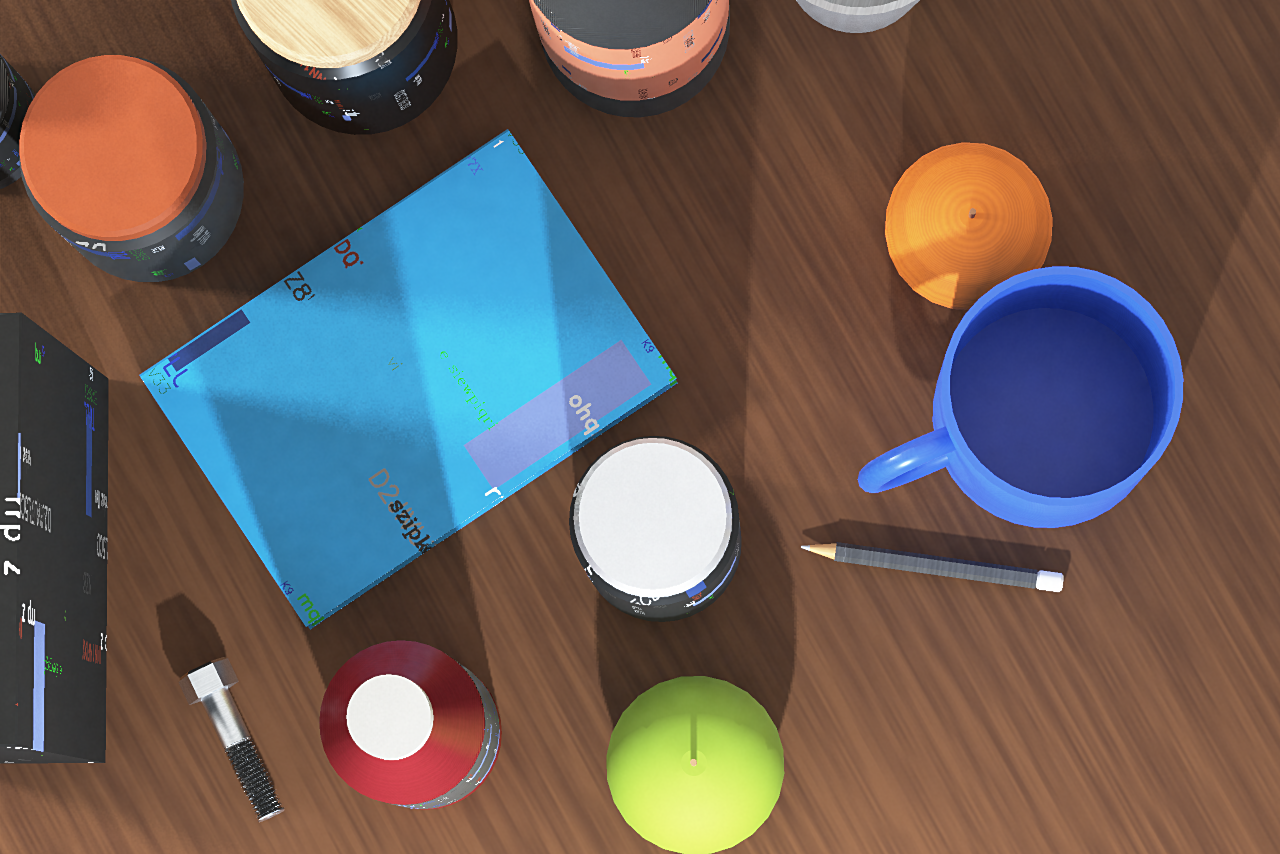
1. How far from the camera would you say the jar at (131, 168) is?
approx. 174 cm
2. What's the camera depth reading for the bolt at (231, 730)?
approx. 181 cm
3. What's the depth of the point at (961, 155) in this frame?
approx. 179 cm
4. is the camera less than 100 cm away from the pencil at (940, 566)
no
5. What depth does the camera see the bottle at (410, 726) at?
approx. 165 cm
